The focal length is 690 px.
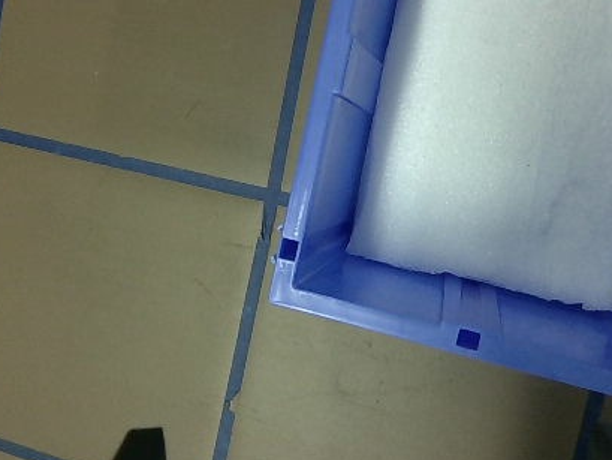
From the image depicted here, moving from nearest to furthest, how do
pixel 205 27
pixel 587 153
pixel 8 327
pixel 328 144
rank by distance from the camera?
1. pixel 328 144
2. pixel 587 153
3. pixel 205 27
4. pixel 8 327

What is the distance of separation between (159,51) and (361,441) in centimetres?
31.4

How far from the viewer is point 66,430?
21.46 inches

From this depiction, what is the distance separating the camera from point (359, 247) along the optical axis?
44.9 centimetres

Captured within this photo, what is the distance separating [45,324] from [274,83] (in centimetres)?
25.6

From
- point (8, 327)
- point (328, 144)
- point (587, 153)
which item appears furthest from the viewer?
point (8, 327)

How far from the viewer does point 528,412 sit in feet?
1.53

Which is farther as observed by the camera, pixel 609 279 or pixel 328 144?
pixel 609 279

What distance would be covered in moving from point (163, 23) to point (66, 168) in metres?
0.13

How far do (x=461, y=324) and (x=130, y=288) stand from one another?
277mm

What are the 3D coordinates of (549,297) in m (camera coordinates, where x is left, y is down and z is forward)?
(-0.150, 0.041, 0.427)

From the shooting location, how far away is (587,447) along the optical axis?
1.516 ft

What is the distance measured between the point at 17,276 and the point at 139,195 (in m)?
0.12

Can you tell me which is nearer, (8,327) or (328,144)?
(328,144)

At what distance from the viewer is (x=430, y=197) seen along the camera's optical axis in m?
0.44

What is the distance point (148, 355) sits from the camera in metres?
0.53

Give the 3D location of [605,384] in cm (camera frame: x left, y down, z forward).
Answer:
(-13.8, 7.1, 32.2)

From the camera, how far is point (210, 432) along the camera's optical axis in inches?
20.45

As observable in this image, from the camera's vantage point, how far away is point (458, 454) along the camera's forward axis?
0.48 m

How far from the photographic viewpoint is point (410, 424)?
48.6 centimetres

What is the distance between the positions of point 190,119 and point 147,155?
0.04 metres

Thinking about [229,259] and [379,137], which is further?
[229,259]

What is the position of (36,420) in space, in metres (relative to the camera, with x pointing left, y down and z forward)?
(0.209, 0.147, 0.550)
